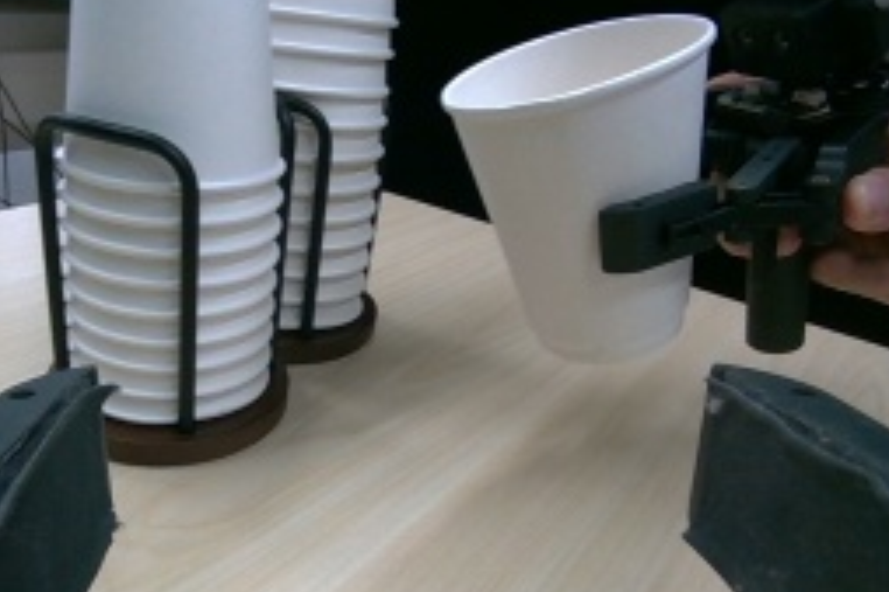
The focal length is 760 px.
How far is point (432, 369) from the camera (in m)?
0.40
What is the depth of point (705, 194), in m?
0.24
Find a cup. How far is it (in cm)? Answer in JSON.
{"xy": [575, 110], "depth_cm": 22.9}
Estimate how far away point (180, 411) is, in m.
0.30
